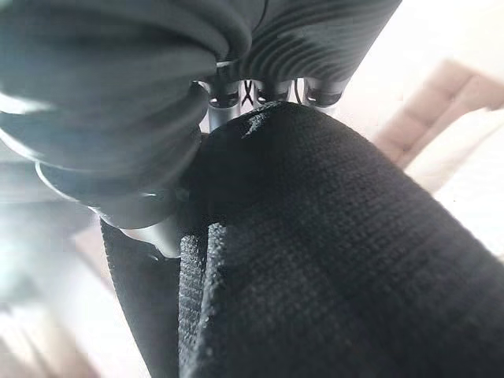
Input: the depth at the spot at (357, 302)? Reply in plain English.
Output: I'd estimate 3.7 centimetres.
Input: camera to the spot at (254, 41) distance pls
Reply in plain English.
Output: The camera is 6.4 centimetres from the spot at (254, 41).
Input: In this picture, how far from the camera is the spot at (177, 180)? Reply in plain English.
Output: The depth is 6.6 centimetres.
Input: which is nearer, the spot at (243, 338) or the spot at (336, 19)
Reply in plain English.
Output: Should be the spot at (243, 338).
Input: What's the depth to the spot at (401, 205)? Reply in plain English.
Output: 5.1 centimetres, roughly.
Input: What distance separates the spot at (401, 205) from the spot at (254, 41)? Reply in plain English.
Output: I get 5.3 centimetres.
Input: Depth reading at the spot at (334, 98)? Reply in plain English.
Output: I'd estimate 10.6 centimetres.
